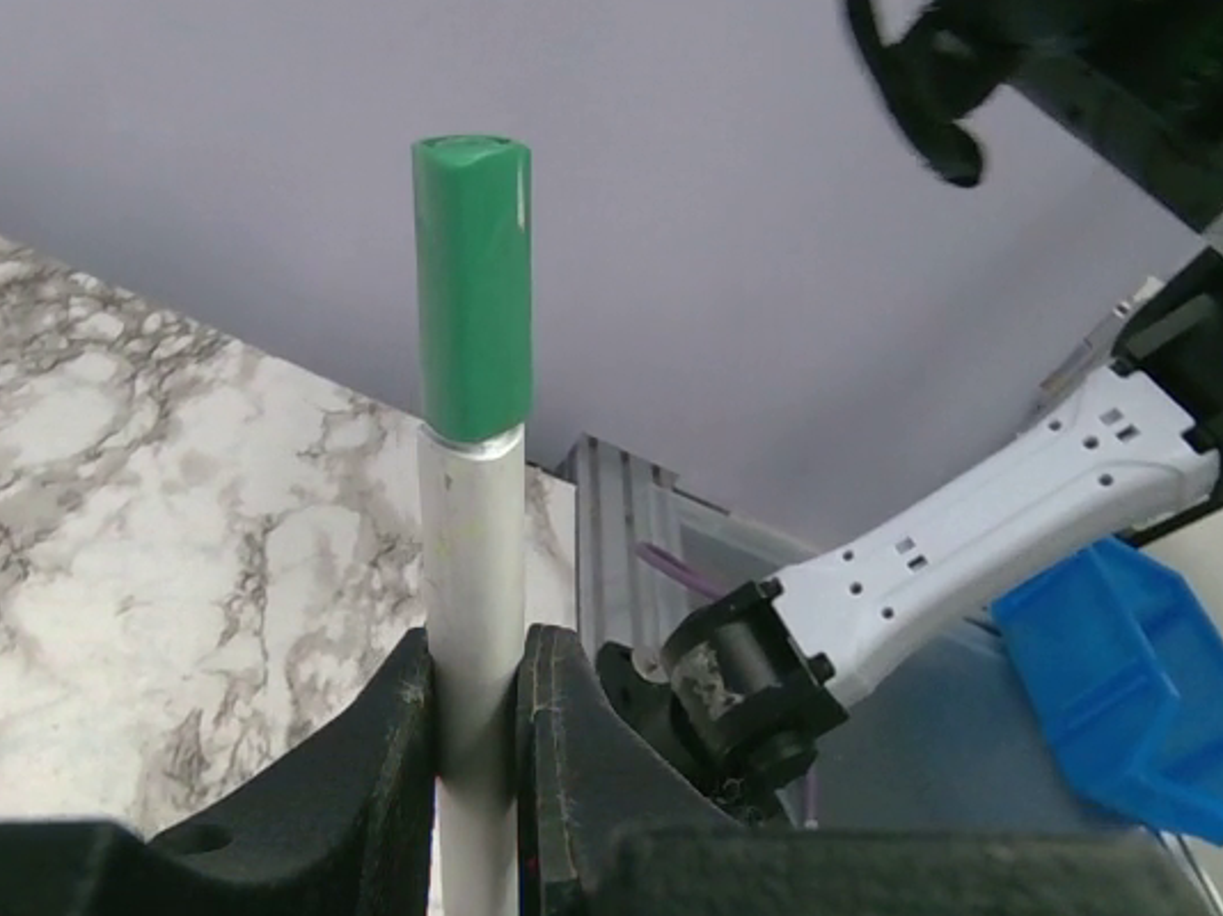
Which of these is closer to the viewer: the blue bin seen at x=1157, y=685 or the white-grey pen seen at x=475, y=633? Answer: white-grey pen
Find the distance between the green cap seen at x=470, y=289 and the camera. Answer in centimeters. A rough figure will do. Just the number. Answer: 10
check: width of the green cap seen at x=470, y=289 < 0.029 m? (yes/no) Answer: yes
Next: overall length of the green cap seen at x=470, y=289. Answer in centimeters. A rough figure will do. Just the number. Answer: 3
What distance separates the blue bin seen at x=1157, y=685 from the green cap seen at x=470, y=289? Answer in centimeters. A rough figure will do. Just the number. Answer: 80
